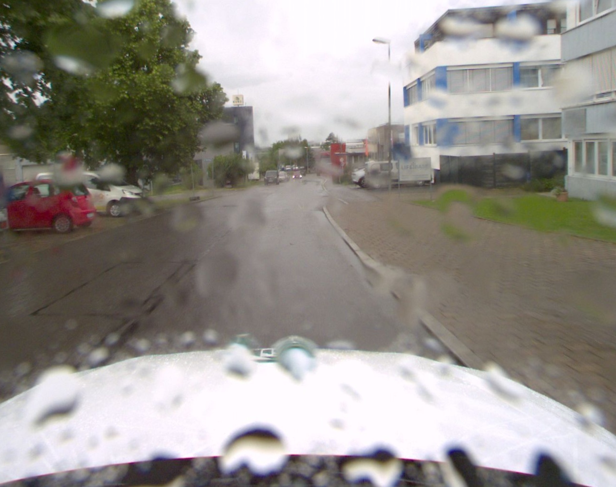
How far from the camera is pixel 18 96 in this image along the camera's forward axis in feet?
32.6

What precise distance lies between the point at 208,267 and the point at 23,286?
109 inches

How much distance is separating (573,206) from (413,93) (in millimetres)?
22312

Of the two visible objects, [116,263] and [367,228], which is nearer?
[116,263]

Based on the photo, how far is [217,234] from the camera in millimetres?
11607

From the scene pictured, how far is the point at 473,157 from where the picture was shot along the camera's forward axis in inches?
1019

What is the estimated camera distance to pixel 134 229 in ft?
42.3

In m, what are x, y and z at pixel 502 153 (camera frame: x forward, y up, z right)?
(25.85, 4.93, 10.42)

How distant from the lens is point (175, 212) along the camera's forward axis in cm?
1835

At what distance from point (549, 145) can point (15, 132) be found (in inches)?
1148

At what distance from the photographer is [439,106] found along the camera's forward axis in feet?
94.7

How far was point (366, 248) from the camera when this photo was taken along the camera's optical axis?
923 cm

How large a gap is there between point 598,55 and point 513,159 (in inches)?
300

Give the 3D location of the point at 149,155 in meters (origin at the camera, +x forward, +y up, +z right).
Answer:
(21.47, 4.20, -7.75)

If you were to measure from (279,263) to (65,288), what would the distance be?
335 centimetres

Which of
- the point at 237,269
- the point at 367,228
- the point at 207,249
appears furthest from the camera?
the point at 367,228

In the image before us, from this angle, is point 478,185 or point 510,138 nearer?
point 478,185

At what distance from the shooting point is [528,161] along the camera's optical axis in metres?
25.9

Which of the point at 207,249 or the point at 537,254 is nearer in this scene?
the point at 537,254

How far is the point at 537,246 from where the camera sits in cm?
831

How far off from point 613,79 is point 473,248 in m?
14.4

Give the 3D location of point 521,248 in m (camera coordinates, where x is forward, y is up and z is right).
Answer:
(8.27, -0.03, 3.54)

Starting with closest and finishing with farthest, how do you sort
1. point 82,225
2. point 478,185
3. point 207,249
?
point 207,249, point 82,225, point 478,185
